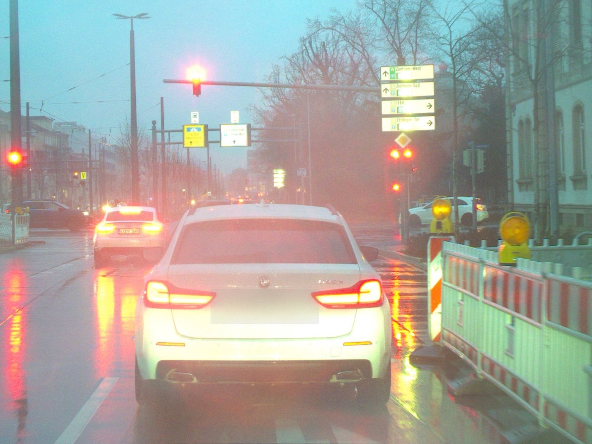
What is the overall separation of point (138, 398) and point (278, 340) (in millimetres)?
954

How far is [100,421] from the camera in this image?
793cm

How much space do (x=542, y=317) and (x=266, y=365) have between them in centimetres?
178

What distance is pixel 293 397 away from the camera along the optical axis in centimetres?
799

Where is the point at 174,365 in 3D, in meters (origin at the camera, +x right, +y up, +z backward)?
(-0.76, -0.90, -7.94)

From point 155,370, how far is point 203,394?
33 cm

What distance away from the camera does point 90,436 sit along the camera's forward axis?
313 inches

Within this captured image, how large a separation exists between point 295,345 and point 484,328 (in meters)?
2.74

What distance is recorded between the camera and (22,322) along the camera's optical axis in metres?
7.79

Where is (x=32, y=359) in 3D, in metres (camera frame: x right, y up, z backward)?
(-1.63, -0.84, -7.79)

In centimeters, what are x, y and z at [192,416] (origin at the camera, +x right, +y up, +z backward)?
(-65, -121, -793)

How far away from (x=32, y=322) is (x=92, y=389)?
0.57 metres

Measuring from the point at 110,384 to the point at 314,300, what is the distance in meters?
1.39

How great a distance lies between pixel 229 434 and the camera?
26.0 ft

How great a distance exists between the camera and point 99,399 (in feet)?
25.7

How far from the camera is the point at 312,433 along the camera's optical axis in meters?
7.91

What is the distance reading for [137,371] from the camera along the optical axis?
791cm

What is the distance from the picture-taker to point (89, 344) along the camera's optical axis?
7.84m
